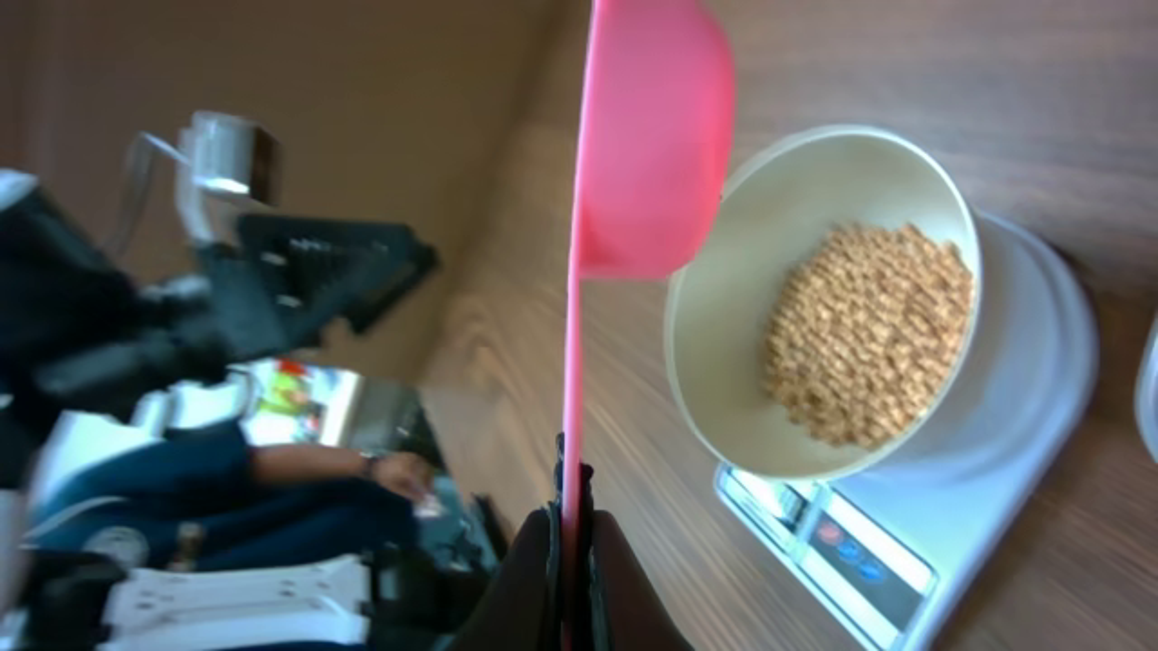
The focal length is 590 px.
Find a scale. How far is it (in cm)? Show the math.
Pixel: (882, 536)
Opposite edges: (801, 580), (1086, 305)
Span in the image = √((1086 - 801)² + (580 - 305)²) = 396 px
Physical span ≈ 19.7 cm
Distance = focal length × physical span / span in the image = 590 × 19.7 / 396 = 29.4 cm
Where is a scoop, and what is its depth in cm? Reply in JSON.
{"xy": [661, 73], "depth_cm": 11.8}
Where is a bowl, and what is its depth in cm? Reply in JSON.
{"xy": [842, 174], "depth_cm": 30.0}
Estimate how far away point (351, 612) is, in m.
0.512
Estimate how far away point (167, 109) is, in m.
0.786
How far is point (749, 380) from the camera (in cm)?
34.1
